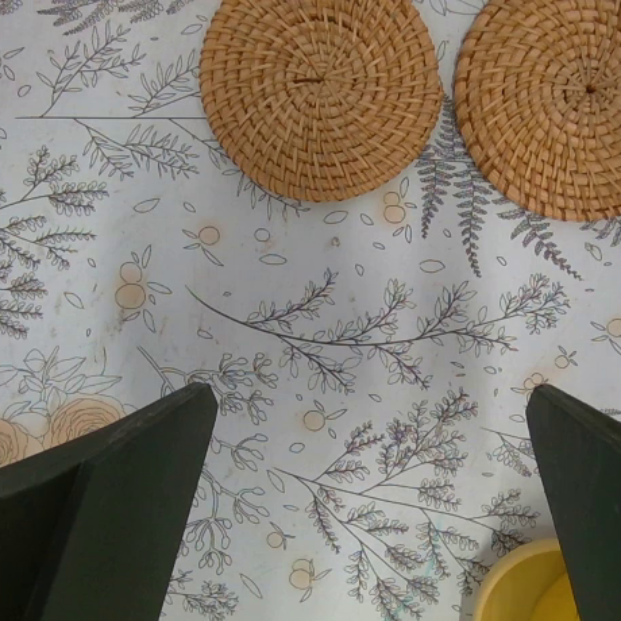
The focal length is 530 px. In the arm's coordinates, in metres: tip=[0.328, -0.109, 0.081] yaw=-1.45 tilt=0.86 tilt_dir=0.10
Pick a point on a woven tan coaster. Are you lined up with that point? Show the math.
Woven tan coaster: at (585, 95)
Going straight down, the gripper lands at: (369, 373)
Gap right in the picture ≈ 0.088 m
Gap up in the picture ≈ 0.114 m
Picture right, in the arm's axes = (cos(yaw), sin(yaw)) = (cos(-1.45), sin(-1.45)) = (0.121, -0.993)
Picture up, in the arm's axes = (-sin(yaw), cos(yaw)) = (0.993, 0.121)
Move = gap right × picture right + gap up × picture up = 0.088 × (0.121, -0.993) + 0.114 × (0.993, 0.121) = (0.124, -0.074) m
Target = tip + move = (0.328, -0.109) + (0.124, -0.074) = (0.452, -0.183) m
Length of the move = √(0.124² + (-0.074)²) = 0.144 m
Lined up (within 0.02 m)? 0.144 ≥ 0.02, so no
